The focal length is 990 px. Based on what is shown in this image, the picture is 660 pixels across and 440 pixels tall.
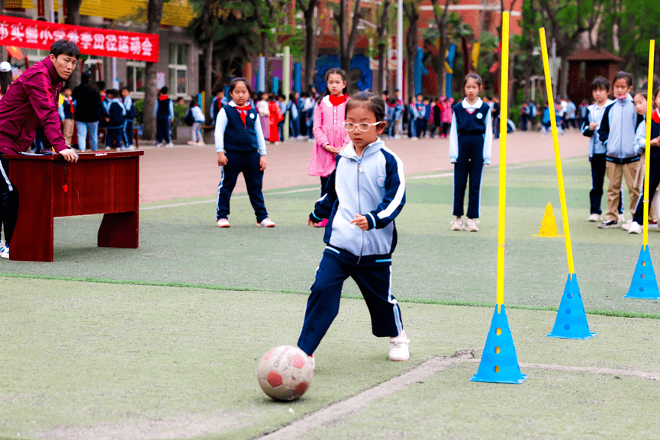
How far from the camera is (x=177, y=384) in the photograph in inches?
181

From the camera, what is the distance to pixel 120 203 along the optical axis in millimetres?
9227

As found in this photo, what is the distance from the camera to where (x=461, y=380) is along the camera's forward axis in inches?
188

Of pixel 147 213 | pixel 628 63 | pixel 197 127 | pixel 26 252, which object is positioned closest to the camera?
pixel 26 252

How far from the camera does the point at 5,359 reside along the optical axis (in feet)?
16.5

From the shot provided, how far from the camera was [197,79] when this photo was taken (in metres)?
47.2

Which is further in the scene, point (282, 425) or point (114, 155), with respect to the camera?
point (114, 155)

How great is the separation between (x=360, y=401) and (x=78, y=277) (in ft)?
13.1

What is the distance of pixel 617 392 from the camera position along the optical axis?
4602 millimetres

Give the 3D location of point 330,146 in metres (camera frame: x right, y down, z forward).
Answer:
(0.01, -0.81, 10.95)

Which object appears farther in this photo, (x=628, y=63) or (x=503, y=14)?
(x=628, y=63)

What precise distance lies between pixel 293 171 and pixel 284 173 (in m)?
0.46

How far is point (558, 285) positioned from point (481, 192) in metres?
9.04

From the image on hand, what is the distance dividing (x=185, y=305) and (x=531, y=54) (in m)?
54.0

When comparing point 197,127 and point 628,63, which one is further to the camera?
point 628,63

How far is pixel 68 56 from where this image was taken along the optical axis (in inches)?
322

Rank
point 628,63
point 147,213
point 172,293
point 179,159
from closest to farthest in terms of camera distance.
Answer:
point 172,293 < point 147,213 < point 179,159 < point 628,63

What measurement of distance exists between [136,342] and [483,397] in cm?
206

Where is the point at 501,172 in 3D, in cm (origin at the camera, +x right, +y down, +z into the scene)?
(79, -22, 457)

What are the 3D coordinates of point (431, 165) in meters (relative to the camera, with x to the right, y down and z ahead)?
(2.45, -1.32, 23.77)

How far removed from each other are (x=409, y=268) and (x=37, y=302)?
3228 mm

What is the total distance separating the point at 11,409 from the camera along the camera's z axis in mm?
4152

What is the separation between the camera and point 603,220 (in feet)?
40.8
